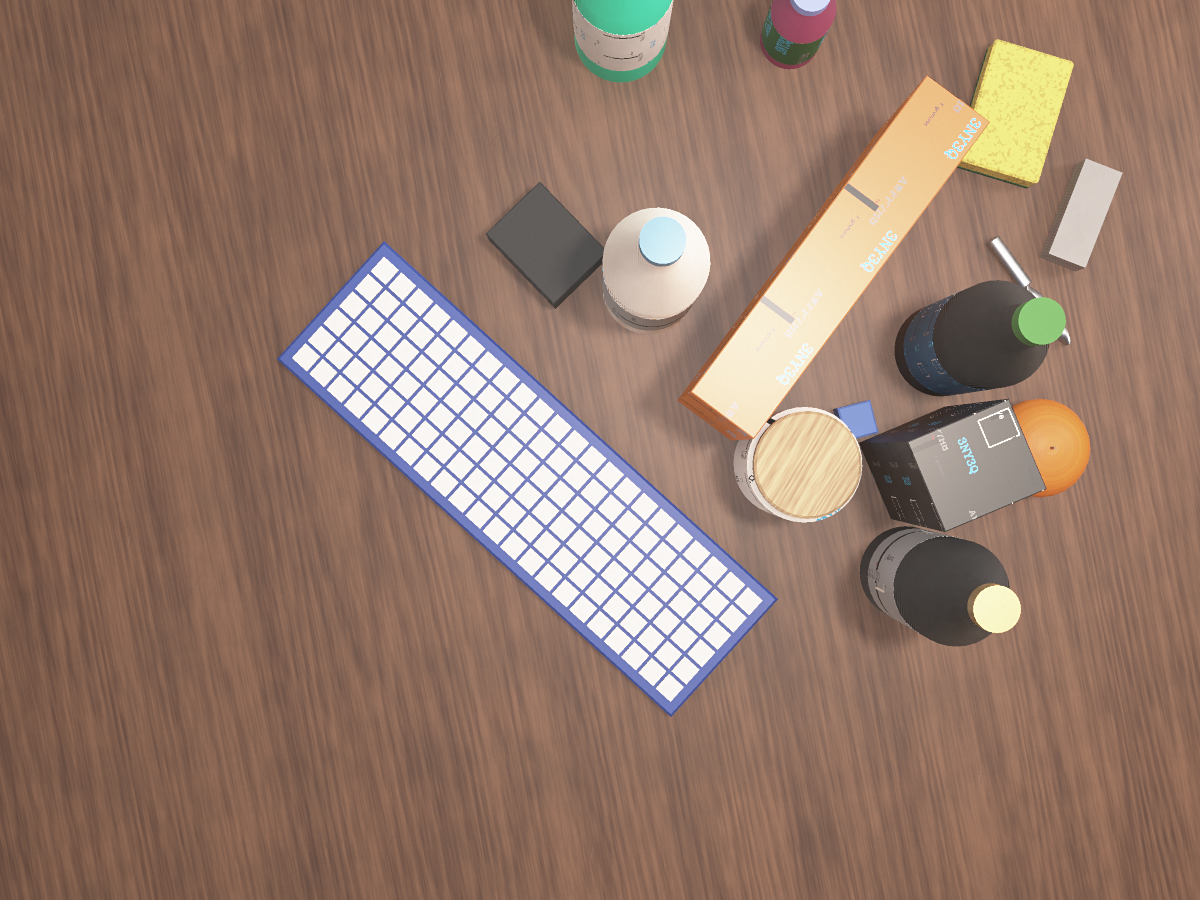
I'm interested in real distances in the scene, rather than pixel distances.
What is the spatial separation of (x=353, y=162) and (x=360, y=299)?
0.12 metres

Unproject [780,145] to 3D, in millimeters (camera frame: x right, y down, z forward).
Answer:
(148, -250, 1309)

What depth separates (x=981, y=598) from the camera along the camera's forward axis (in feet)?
3.31

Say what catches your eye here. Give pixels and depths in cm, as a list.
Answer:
- block (1081, 215): 128.1 cm

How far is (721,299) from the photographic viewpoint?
130.9 centimetres

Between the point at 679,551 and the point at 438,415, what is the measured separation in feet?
0.74

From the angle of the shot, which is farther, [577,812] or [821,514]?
[577,812]

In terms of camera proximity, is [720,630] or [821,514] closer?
[821,514]

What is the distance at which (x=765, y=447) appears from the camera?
1.16m

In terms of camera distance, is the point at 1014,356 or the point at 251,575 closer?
the point at 1014,356

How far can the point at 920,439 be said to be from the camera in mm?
1102

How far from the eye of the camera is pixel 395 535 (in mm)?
1309

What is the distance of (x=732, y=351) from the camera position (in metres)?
1.11

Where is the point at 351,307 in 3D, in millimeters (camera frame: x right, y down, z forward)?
(-202, -116, 1292)

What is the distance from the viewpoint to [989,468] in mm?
1102

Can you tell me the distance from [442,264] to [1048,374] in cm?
50.7

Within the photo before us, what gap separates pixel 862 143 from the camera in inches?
51.53

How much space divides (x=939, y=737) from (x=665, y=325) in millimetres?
411
